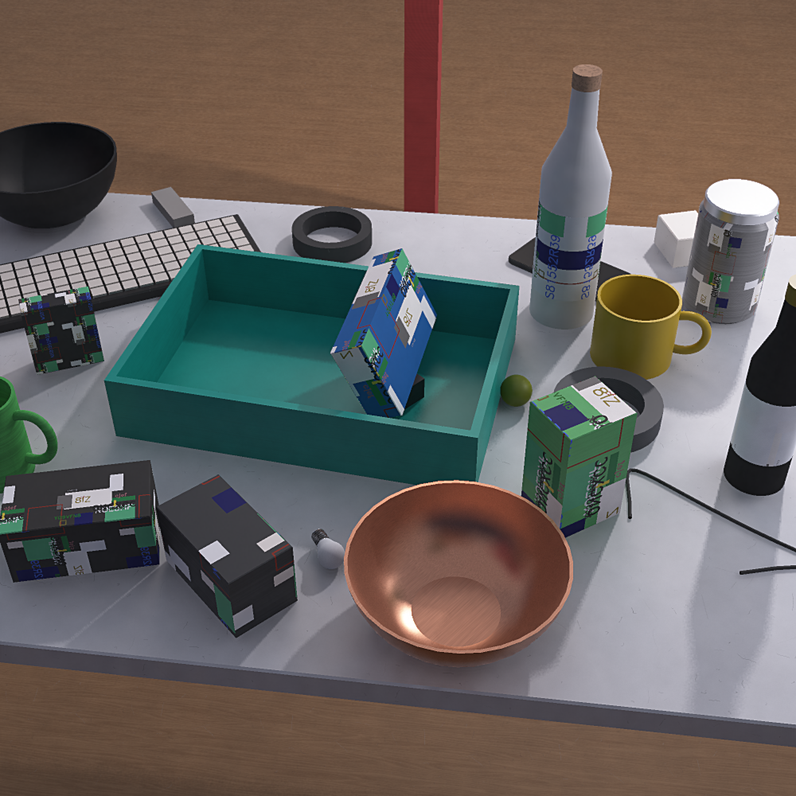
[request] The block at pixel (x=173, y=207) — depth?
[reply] 1.51m
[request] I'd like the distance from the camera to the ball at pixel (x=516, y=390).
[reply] 1.20m
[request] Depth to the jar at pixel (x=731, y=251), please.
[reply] 1.27m
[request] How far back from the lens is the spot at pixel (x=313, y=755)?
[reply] 1.65m
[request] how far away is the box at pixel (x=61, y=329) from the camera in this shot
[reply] 1.24m
